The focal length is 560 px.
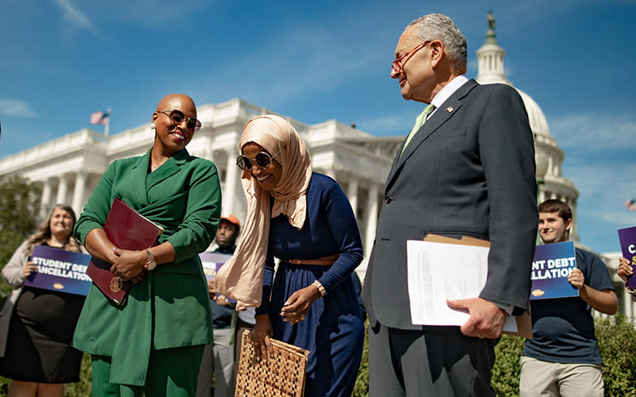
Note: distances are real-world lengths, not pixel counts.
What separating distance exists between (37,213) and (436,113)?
43.6 meters

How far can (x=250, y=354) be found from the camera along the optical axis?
3279mm

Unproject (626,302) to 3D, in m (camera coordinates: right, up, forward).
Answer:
(20.42, -6.86, 36.78)

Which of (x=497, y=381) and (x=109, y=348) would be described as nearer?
(x=109, y=348)

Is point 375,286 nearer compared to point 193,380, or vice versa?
point 375,286

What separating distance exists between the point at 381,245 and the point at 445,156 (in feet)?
1.61

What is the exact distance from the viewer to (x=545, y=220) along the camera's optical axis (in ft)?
16.7

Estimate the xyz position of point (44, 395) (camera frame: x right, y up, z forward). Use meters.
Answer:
(-2.53, -1.82, 5.15)

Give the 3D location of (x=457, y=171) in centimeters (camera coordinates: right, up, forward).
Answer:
(57, 11, 229)

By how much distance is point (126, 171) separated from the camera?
11.9 ft

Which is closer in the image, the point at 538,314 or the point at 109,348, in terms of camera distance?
the point at 109,348

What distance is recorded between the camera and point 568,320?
4.55 meters

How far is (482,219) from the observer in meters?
2.24

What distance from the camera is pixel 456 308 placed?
2062 mm

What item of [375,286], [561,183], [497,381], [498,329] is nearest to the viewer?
[498,329]

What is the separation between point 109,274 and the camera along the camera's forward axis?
3273mm

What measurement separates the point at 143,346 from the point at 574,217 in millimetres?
78085

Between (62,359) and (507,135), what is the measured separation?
15.2 ft

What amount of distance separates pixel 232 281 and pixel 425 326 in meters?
1.48

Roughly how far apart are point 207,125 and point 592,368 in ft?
128

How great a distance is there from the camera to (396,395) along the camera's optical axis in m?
2.38

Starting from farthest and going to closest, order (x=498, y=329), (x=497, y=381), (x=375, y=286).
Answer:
(x=497, y=381)
(x=375, y=286)
(x=498, y=329)

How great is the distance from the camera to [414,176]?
2391 mm
